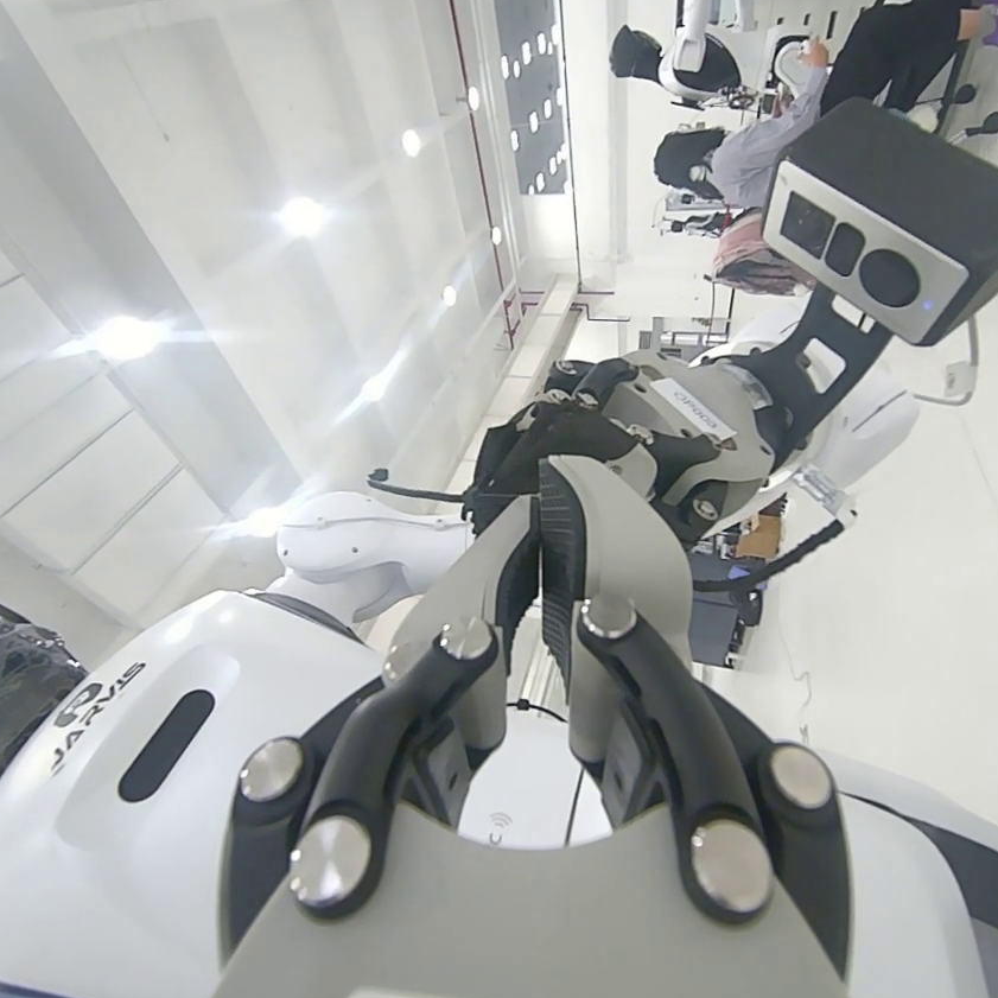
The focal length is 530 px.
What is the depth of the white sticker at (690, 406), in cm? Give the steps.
Physical span ≈ 3.5 cm
Opposite edges: (659, 380), (727, 438)
Apparent span = √((727 - 659)² + (438 - 380)²) = 89 px
Depth = focal length · physical span / apparent span = 530 · 3.5 / 89 = 20.8 cm
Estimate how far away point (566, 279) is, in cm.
684.7
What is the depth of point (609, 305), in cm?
666.3
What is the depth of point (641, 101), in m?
5.36
